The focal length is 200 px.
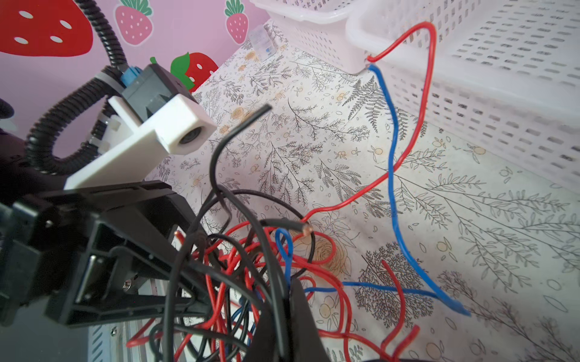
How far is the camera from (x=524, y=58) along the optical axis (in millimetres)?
205

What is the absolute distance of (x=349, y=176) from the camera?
236 millimetres

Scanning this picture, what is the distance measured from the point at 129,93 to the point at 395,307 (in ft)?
0.783

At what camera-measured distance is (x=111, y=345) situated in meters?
0.258

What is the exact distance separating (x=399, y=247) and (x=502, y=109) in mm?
120

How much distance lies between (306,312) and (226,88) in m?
0.466

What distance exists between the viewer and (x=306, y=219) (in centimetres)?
23.1

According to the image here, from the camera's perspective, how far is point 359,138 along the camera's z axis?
0.253 meters

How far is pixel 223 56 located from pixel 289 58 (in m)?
0.270

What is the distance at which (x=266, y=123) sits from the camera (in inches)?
13.43

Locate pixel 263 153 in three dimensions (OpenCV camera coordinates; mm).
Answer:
(-35, -33, 311)

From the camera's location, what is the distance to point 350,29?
0.178m

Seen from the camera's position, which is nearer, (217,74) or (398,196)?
(398,196)

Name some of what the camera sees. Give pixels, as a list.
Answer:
- small clear packet (263,42)
- white basket (309,38)

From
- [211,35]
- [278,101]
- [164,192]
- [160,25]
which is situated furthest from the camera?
[211,35]

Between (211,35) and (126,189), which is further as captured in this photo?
(211,35)

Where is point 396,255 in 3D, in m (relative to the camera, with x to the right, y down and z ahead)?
(0.098, 0.067, 0.182)

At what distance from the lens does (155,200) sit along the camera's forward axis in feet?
0.508
